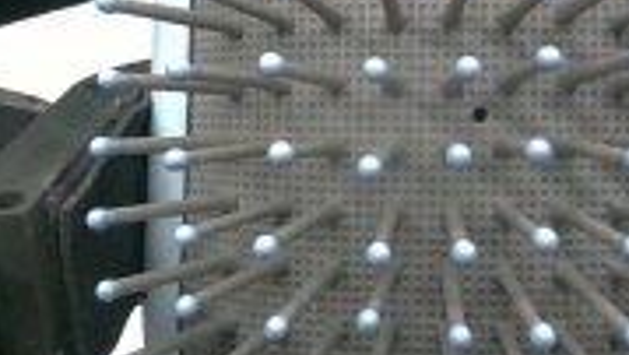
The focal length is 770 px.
(1) How far is the surface at [226, 15] from where the picture was taken? Give it in inches.
Solution: ~3.3 inches
(2) How far is the hairbrush @ [472, 103] from where the picture was taken? Give it in inches.
Solution: ~3.2 inches
(3) How far is the surface at [328, 72] from where the picture was taken? Give it in inches.
Solution: ~3.2 inches
(4) How far is the surface at [613, 240] from where the picture was taken? Give it in inches.
Solution: ~2.8 inches
(5) How far is the surface at [441, 209] from where the picture was taken? Give it in inches.
Solution: ~3.3 inches
(6) How far is the surface at [328, 50] from where the picture was taken? Give it in inches.
Solution: ~3.3 inches
(7) Depth to the surface at [546, 254], please. Give it in inches.
Solution: ~2.9 inches
